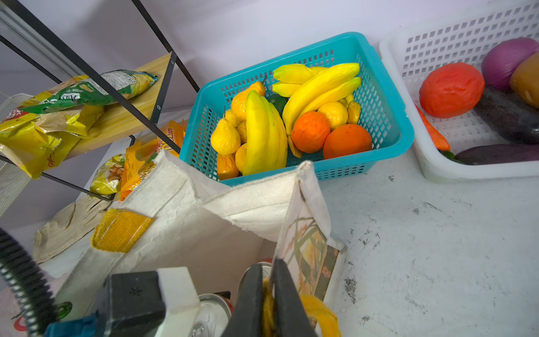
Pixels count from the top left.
Where in the image do you see a teal basket, and how far from the camera (in cm)? column 387, row 116, 26 cm
